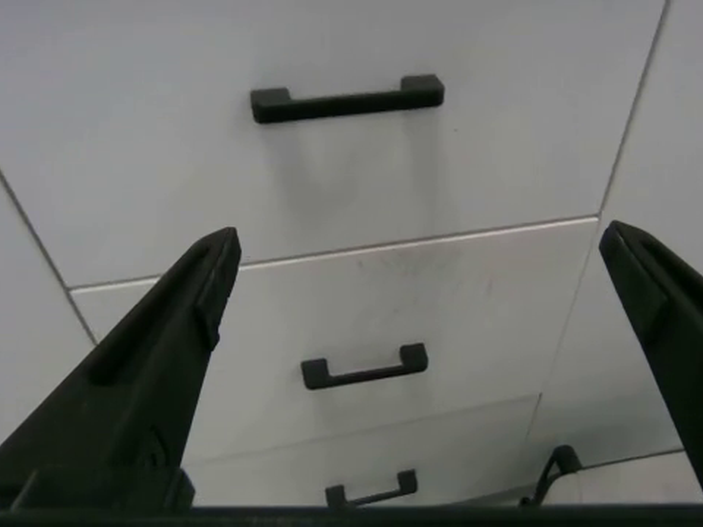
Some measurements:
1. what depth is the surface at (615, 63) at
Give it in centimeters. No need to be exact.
Roughly 28cm.
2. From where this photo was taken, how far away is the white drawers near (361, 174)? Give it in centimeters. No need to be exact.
Close to 30cm.
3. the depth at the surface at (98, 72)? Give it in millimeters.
Close to 243mm.
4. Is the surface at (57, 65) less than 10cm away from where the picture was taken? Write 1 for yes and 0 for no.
0
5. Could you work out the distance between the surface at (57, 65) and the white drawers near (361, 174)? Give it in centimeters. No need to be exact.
~16cm
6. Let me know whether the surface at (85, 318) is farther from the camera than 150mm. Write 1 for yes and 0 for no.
1
